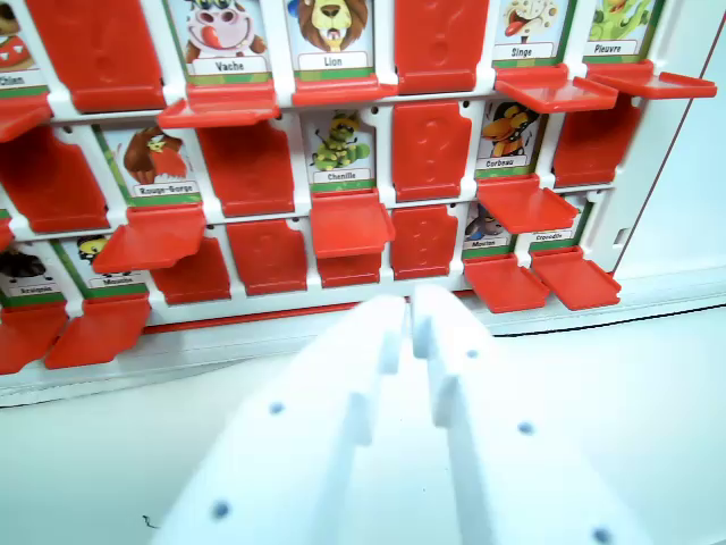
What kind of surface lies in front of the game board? A plain white surface
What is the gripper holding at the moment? Nothing
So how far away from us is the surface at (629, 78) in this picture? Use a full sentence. Seen from the camera, the surface at (629, 78) lies at a depth of 12.3 centimeters.
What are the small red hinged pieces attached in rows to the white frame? They are flip-up flaps that hold or cover the picture cards.
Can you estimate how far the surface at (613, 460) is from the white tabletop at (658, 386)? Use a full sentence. A straight line from the white tabletop at (658, 386) to the surface at (613, 460) would be 4.8 centimeters long.
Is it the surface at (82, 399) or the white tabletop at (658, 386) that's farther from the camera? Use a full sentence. From the camera's viewpoint, the farther of the surface at (82, 399) and the white tabletop at (658, 386) is the white tabletop at (658, 386).
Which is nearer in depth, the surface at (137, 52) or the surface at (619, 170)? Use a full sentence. Between the surface at (137, 52) and the surface at (619, 170), the one closer to the camera is the surface at (137, 52).
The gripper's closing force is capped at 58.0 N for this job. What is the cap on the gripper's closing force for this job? The closing force is capped at 58.0 N.
